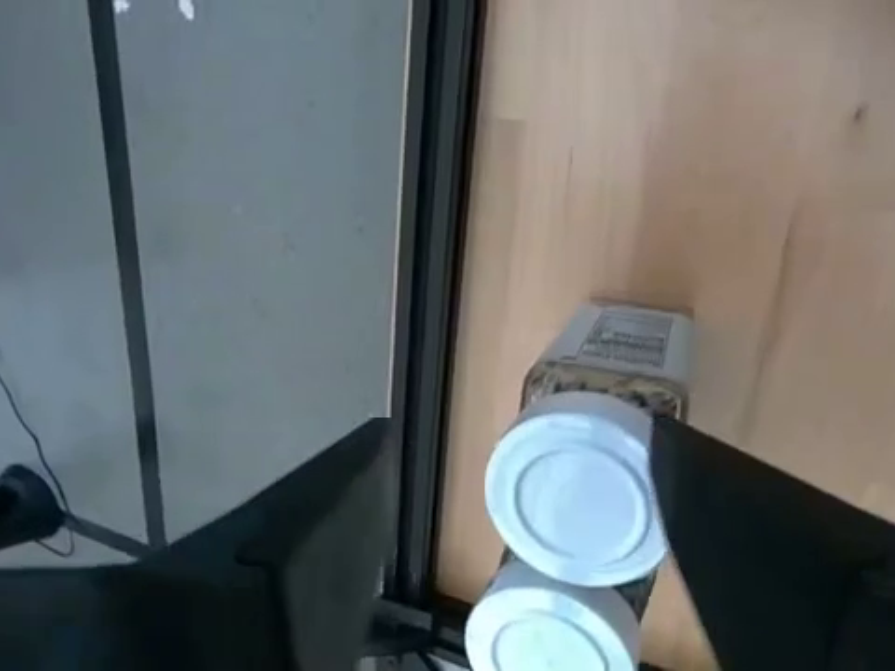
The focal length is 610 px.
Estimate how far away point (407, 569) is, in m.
0.274
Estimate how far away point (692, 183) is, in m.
0.201
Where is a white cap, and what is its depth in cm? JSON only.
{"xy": [571, 500], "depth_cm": 13.2}
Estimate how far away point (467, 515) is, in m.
0.274
